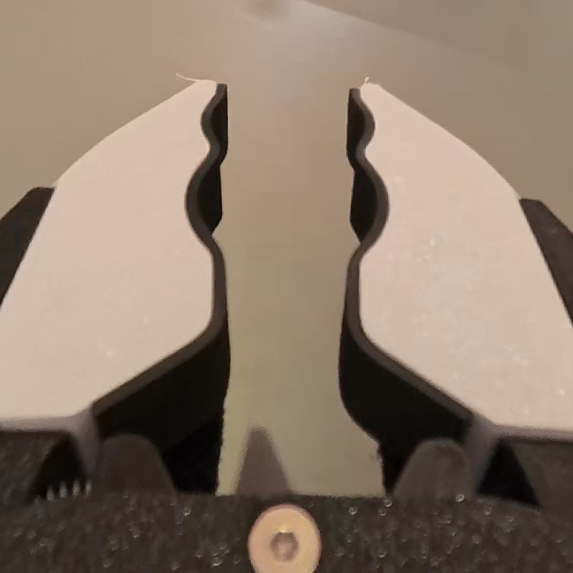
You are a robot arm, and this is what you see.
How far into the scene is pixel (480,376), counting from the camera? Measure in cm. 7.2 centimetres
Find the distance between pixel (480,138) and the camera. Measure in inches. 12.9 inches
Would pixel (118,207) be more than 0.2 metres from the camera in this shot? nope
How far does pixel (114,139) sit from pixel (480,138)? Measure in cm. 27.2 centimetres
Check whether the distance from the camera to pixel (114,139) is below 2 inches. nope
